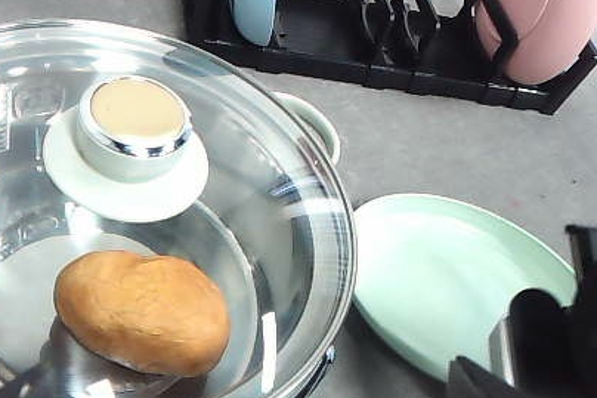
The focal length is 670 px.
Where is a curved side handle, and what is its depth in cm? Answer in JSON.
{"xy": [296, 105], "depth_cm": 42.4}
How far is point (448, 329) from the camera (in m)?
0.51
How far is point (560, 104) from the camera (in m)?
0.72
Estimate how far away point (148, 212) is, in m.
0.28
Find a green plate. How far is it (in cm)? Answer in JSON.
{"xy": [444, 265], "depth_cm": 55.0}
